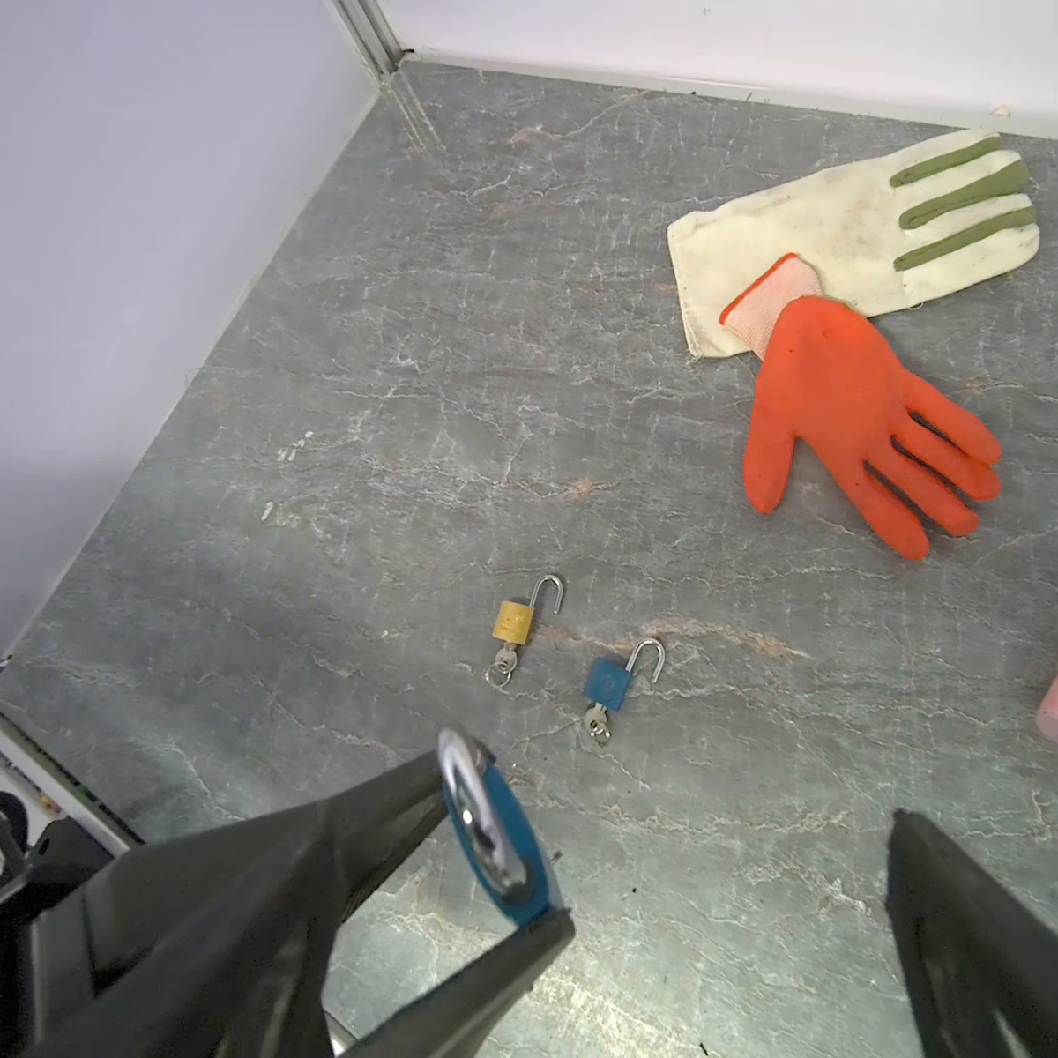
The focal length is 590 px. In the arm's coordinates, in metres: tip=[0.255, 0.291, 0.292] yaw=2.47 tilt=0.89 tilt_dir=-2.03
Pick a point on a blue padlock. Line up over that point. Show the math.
Blue padlock: at (502, 860)
Where the gripper would land: (724, 794)
Gap right in the picture ≈ -0.032 m
Gap up in the picture ≈ -0.006 m
Picture right, in the arm's axes = (cos(yaw), sin(yaw)) = (cos(2.47), sin(2.47)) = (-0.783, 0.622)
Picture up, in the arm's axes = (-sin(yaw), cos(yaw)) = (-0.622, -0.783)
Move = gap right × picture right + gap up × picture up = -0.032 × (-0.783, 0.622) + (-0.006) × (-0.622, -0.783) = (0.029, -0.015) m
Goal = tip + move = (0.255, 0.291) + (0.029, -0.015) = (0.284, 0.276) m
Distance to move = √(0.029² + (-0.015)²) = 0.033 m
Lined up already (within 0.02 m)? 0.033 ≥ 0.02, so no
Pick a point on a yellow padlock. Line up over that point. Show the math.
Yellow padlock: at (516, 622)
Where the gripper would land: (724, 794)
Gap right in the picture ≈ -0.130 m
Gap up in the picture ≈ 0.099 m
Picture right, in the arm's axes = (cos(yaw), sin(yaw)) = (cos(2.47), sin(2.47)) = (-0.783, 0.622)
Picture up, in the arm's axes = (-sin(yaw), cos(yaw)) = (-0.622, -0.783)
Move = gap right × picture right + gap up × picture up = -0.130 × (-0.783, 0.622) + 0.099 × (-0.622, -0.783) = (0.040, -0.158) m
Goal = tip + move = (0.255, 0.291) + (0.040, -0.158) = (0.295, 0.133) m
Distance to move = √(0.040² + (-0.158)²) = 0.163 m
Lined up already (within 0.02 m)? 0.163 ≥ 0.02, so no
